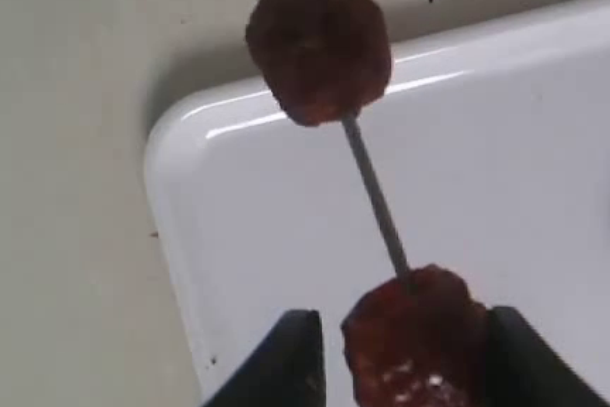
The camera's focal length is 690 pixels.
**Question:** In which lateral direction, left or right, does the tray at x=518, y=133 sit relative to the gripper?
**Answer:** Right

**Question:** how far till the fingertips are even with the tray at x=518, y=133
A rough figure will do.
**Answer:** 15 centimeters

